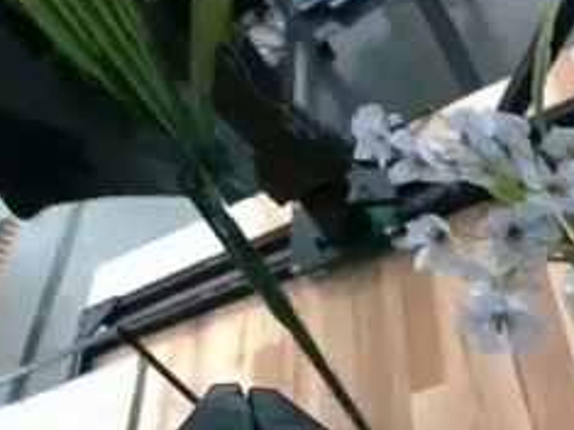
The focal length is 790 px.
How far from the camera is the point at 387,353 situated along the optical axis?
733mm

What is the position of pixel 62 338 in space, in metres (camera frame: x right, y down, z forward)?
(-0.812, 0.443, 2.750)

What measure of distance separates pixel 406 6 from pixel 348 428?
248.2 cm

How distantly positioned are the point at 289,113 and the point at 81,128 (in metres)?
0.565

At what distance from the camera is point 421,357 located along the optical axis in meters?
0.708

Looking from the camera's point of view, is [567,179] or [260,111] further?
[260,111]

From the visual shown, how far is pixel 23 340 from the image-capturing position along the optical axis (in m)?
2.878

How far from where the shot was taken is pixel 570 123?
807mm

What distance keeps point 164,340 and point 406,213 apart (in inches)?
12.56

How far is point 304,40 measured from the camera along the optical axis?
2886 mm

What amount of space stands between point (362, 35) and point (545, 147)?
8.540 feet

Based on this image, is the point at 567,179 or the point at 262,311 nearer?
the point at 567,179

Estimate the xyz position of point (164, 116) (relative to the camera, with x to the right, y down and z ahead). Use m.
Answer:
(-0.030, -0.024, 0.192)

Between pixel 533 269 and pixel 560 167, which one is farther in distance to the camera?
pixel 560 167

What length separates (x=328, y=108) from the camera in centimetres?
271.9

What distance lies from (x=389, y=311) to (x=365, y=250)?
92 millimetres

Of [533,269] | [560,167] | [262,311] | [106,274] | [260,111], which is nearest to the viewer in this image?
[533,269]

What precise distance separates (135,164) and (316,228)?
66.7cm

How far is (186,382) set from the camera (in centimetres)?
84.9

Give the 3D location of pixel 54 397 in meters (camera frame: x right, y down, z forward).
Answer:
(-0.212, 0.166, 0.691)

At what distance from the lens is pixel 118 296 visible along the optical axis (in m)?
1.013

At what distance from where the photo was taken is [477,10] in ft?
9.213

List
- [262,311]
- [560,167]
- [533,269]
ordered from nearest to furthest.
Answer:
1. [533,269]
2. [560,167]
3. [262,311]
